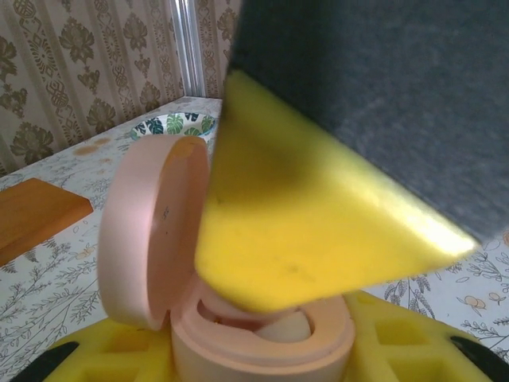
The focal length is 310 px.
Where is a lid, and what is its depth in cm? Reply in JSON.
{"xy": [157, 189], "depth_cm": 4.8}
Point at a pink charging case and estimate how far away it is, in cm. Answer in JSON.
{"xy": [153, 290], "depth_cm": 5.6}
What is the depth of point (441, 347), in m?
0.058
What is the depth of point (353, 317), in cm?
6.7
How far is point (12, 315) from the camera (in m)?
0.246
